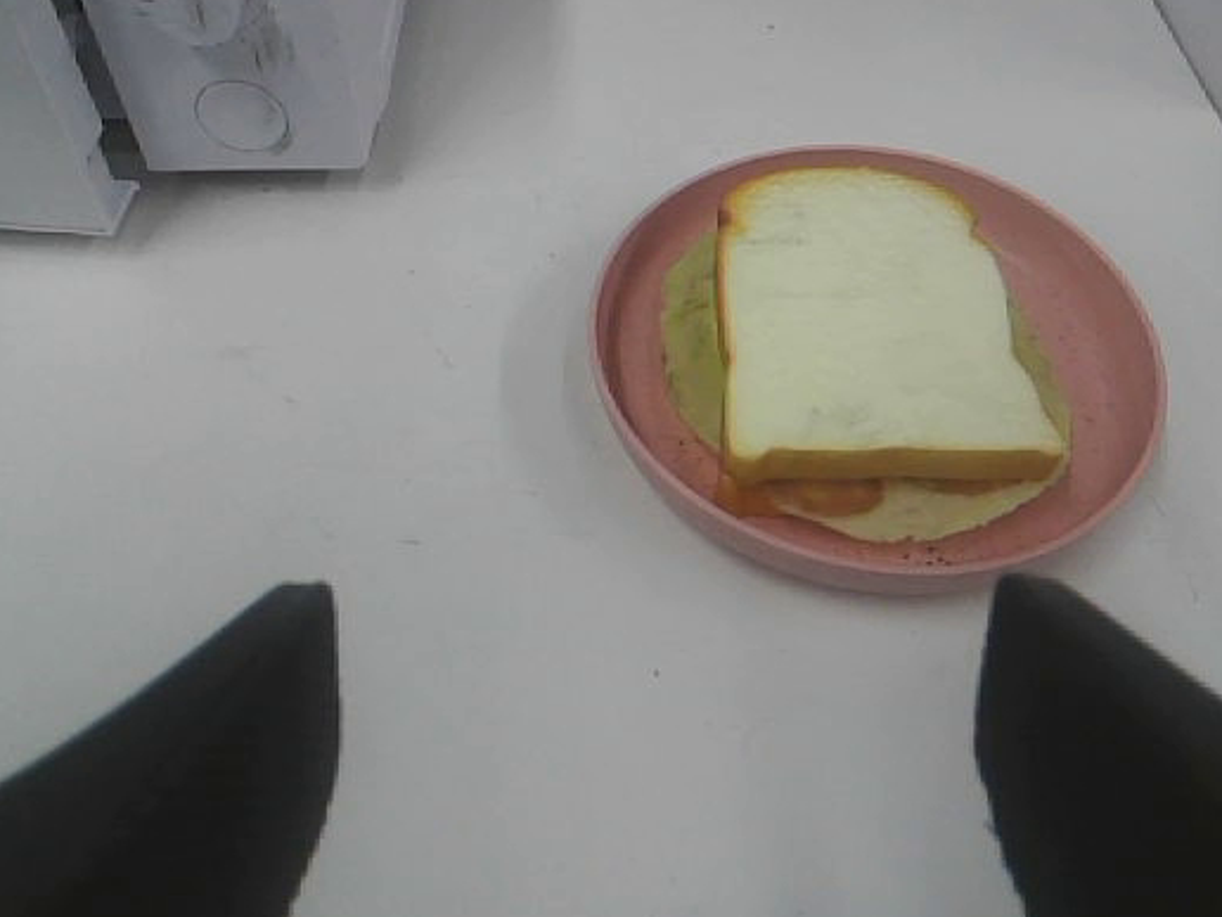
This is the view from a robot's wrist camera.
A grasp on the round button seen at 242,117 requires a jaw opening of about 0.035 m.
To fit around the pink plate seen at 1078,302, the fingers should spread 0.204 m.
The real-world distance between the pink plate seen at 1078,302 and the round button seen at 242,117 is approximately 0.343 m.
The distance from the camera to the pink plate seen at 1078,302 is 0.465 m.
